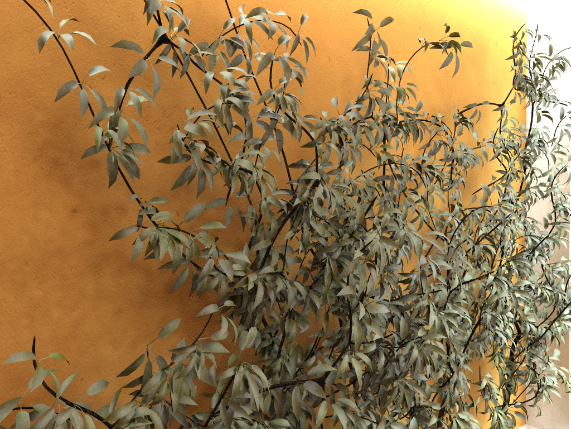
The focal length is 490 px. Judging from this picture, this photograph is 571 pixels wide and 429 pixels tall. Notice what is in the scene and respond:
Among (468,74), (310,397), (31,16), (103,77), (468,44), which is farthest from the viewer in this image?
(468,74)

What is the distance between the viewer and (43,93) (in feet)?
4.38

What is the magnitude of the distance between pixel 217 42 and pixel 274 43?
385mm

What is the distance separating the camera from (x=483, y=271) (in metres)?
2.41

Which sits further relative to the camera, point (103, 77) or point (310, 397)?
point (310, 397)

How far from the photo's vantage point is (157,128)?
1.54 meters

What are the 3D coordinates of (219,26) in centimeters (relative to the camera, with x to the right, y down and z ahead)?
(-22, -64, 168)

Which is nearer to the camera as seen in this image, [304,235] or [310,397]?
[304,235]

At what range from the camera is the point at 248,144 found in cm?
143

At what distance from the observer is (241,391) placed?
1.15m

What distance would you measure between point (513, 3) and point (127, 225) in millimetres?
2643

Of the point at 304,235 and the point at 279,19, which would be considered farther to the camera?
the point at 279,19

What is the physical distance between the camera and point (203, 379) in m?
1.15

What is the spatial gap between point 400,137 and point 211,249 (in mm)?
1273

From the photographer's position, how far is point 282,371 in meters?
1.54

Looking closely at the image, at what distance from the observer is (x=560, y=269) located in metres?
2.66

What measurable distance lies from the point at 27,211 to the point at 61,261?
163 millimetres

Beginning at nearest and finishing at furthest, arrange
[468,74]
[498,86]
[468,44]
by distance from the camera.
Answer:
[468,44] → [468,74] → [498,86]

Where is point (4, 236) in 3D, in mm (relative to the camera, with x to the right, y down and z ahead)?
(-729, 56, 1284)

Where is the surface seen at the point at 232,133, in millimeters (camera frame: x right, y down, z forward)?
(-183, -279, 1715)

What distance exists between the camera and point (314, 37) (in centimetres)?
194

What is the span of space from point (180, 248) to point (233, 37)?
0.71 metres

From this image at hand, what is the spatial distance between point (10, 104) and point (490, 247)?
5.82ft
